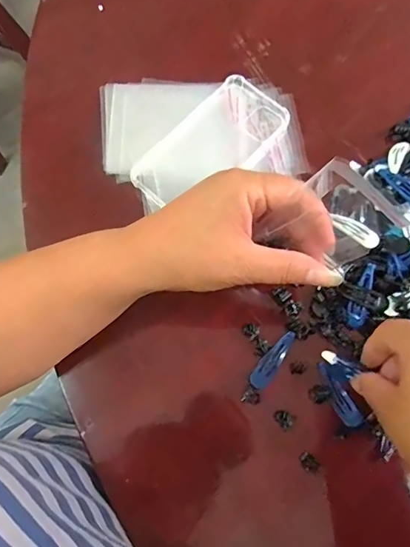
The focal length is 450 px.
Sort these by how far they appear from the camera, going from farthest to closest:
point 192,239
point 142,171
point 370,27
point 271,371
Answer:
point 370,27 → point 142,171 → point 271,371 → point 192,239

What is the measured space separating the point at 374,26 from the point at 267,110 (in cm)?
14.0

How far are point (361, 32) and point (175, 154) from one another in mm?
214

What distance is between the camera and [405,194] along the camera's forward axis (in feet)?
1.099

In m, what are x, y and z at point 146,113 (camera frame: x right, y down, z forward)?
(-0.048, -0.133, 0.370)

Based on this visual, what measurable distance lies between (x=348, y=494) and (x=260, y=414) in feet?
0.243

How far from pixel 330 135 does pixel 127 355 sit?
25.0 cm

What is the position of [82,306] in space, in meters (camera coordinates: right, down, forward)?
(-0.077, 0.020, 0.280)

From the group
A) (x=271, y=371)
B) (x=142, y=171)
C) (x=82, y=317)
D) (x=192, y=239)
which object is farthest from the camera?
(x=142, y=171)

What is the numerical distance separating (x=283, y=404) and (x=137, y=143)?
0.232 m

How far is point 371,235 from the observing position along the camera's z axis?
0.329m

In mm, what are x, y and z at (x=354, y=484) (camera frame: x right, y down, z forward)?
(98, 139, 297)

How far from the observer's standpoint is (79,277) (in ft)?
0.885

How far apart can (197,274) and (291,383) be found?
0.392 feet

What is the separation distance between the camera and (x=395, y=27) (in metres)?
0.411

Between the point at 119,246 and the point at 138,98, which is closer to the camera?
the point at 119,246

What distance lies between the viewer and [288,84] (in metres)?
0.394

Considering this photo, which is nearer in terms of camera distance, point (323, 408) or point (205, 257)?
point (205, 257)

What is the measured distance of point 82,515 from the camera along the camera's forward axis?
259mm

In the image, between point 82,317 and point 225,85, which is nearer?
point 82,317

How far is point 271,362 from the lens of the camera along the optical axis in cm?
32.1

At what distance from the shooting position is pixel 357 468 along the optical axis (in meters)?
0.299

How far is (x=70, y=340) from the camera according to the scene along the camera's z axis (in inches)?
11.74
